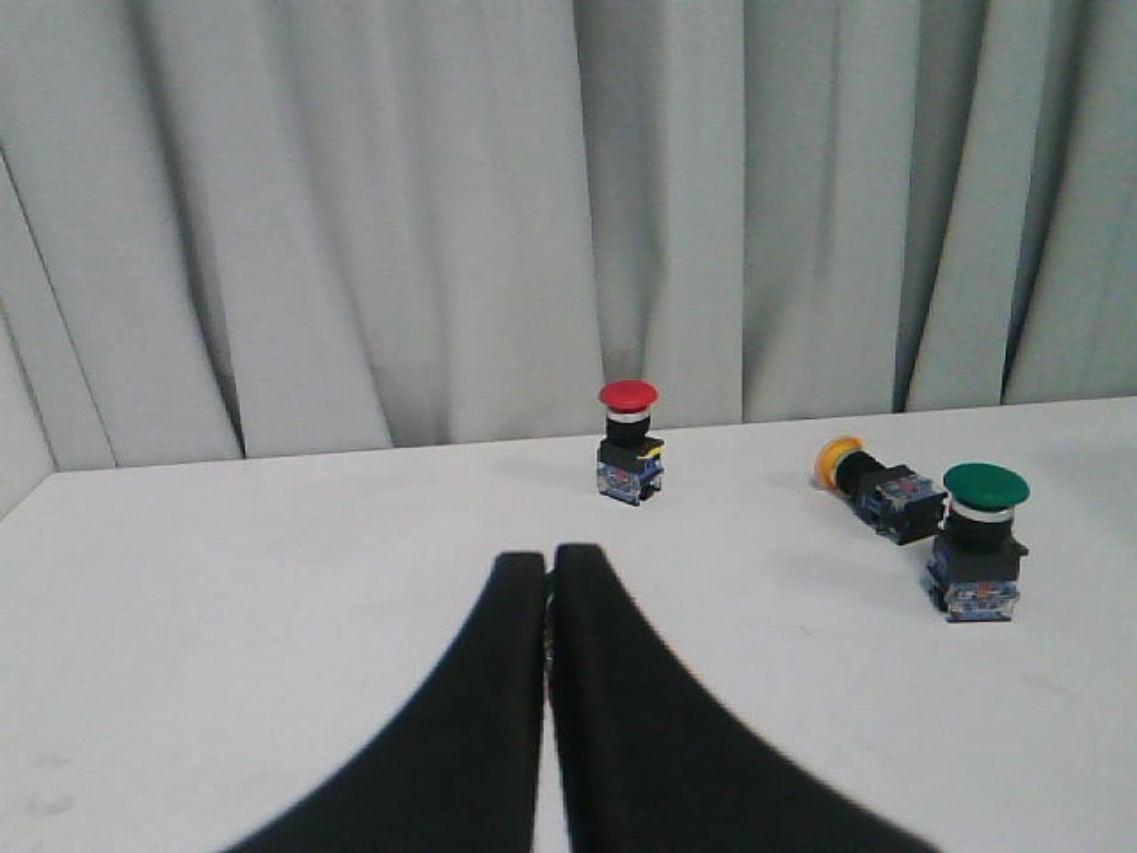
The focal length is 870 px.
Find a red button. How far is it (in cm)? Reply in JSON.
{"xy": [629, 395], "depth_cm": 56.1}
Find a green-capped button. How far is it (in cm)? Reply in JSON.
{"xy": [985, 487], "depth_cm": 42.6}
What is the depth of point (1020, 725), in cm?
38.3
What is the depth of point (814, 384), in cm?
68.1
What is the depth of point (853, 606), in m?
0.465
